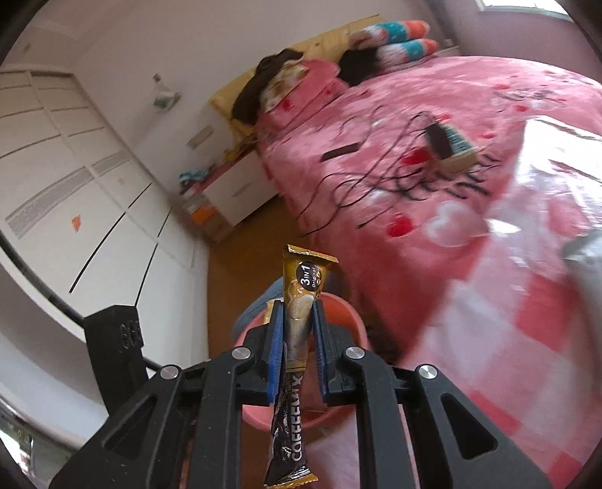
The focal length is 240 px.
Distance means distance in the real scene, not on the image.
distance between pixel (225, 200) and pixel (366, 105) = 1.21 m.
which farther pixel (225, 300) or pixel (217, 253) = Pixel (217, 253).
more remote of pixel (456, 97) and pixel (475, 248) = Pixel (456, 97).
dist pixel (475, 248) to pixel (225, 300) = 1.40 m.
